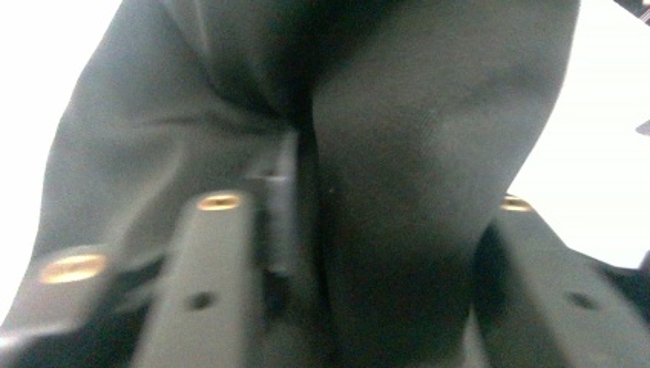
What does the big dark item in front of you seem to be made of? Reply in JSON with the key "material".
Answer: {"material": "fabric"}
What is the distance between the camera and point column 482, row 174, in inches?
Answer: Somewhere near 2.8 inches.
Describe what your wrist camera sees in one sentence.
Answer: A blurry close-up shows dark grey, folded material filling most of the view, with grey gripper parts bearing brass-coloured rings at the bottom and a bright white background.
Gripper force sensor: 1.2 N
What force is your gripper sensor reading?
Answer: 1.2 N
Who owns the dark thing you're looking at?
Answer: I can't tell who owns it from a photo.
